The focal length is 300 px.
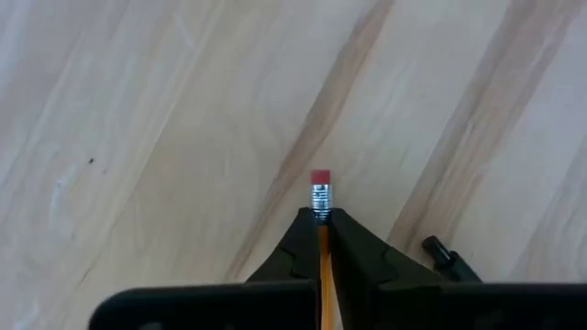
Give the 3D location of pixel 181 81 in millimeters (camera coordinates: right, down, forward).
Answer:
(-36, -28, 94)

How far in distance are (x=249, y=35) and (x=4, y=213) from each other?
10.1 cm

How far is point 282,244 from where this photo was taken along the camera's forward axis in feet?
0.253

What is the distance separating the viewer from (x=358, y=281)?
0.222 feet

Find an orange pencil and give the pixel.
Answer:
(324, 247)

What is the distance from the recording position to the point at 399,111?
91mm

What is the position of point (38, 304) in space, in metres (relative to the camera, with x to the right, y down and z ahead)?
(-0.087, 0.046, 0.099)

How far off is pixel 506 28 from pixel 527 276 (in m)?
0.076

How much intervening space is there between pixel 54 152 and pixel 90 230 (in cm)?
2.8

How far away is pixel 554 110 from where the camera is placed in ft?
0.289

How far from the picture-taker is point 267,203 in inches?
3.70

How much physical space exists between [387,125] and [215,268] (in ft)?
0.233

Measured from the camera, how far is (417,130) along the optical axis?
9.1 cm

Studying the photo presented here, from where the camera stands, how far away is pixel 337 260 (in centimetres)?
8.7

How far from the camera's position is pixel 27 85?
97mm

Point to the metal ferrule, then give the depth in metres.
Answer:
(320, 195), 0.093 metres
